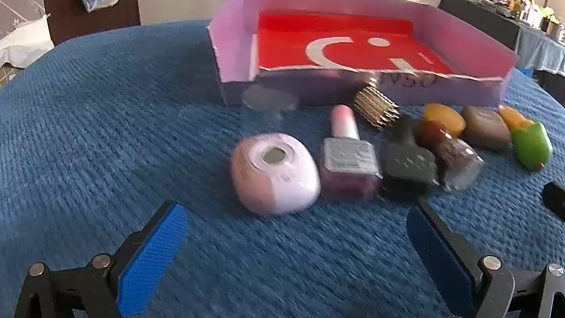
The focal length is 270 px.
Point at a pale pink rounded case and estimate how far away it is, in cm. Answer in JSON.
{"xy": [274, 172], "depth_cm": 13.2}
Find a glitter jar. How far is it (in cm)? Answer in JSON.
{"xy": [458, 161], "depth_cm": 14.3}
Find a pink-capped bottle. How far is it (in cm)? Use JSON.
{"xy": [347, 163], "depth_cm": 14.5}
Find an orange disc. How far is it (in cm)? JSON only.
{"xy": [443, 118], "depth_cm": 19.2}
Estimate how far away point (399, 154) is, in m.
0.153
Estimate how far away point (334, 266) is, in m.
0.114
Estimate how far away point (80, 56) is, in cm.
32.1
